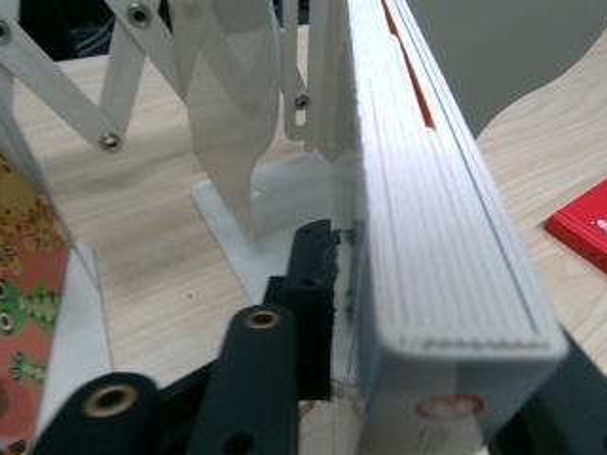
Please report the distance between the lens and the surface at (14, 67).
(A) 27.5 centimetres
(B) 9.6 centimetres
(C) 16.3 centimetres
(D) 46.4 centimetres
(C) 16.3 centimetres

ok so the surface at (124, 241) and the surface at (251, 353), which one is further away from the camera in this shot
(A) the surface at (251, 353)
(B) the surface at (124, 241)
(B) the surface at (124, 241)

Which one is closer up, the surface at (317, 116) or the surface at (63, 355)?
(A) the surface at (317, 116)
(B) the surface at (63, 355)
(B) the surface at (63, 355)

